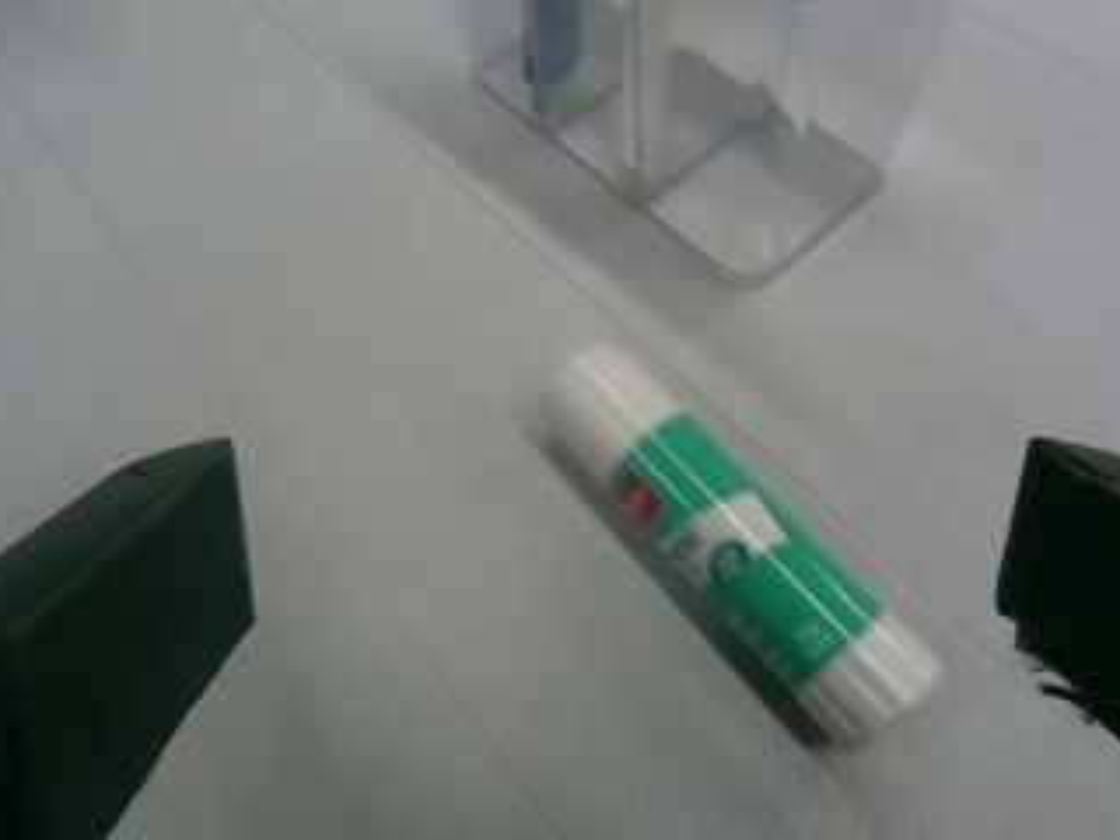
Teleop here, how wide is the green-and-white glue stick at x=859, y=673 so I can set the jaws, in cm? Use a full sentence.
To grasp the green-and-white glue stick at x=859, y=673, the gripper must open about 2.4 cm.

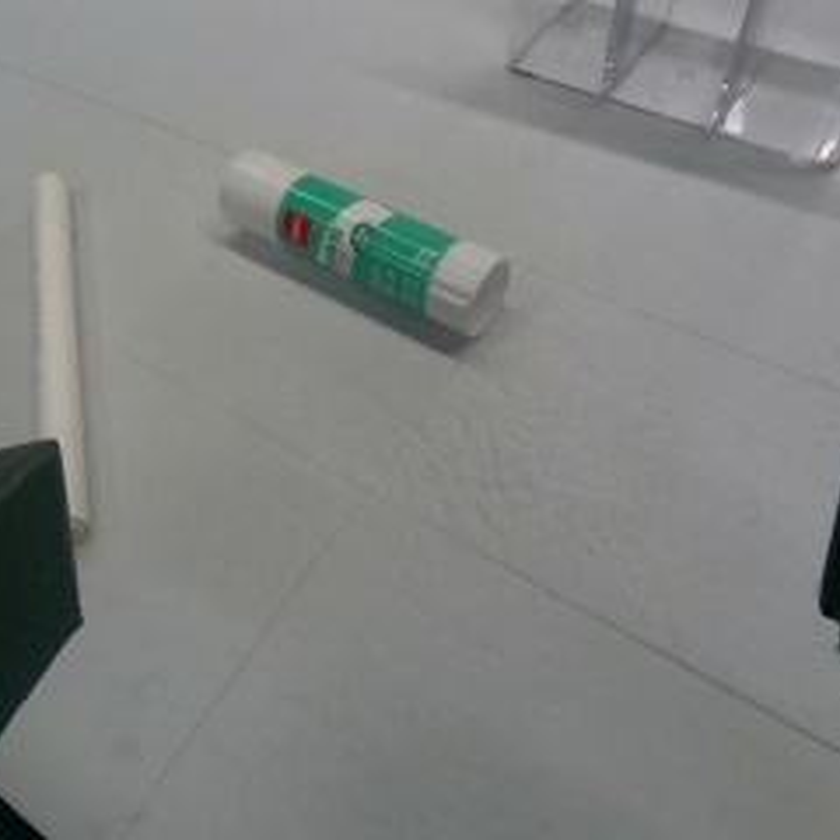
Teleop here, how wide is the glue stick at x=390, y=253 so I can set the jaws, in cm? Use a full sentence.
To grasp the glue stick at x=390, y=253, the gripper must open about 2.3 cm.

